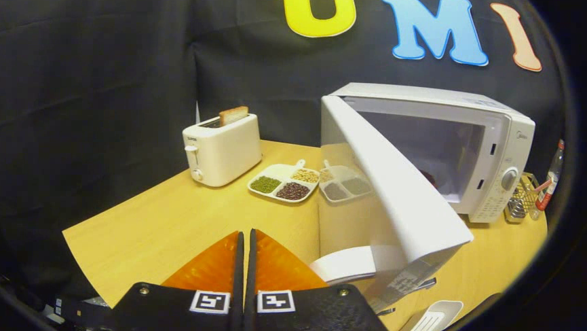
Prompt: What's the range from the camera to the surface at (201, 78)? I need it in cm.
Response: It's roughly 85.3 centimetres from the lens.

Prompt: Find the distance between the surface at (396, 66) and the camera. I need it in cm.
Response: That's 62.5 centimetres.

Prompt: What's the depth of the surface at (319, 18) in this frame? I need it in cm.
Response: Its depth is about 63.9 centimetres.

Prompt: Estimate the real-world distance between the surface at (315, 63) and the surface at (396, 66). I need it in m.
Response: About 0.297 metres apart.

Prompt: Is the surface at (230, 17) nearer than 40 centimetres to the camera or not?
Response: no

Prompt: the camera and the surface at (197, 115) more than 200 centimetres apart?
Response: no

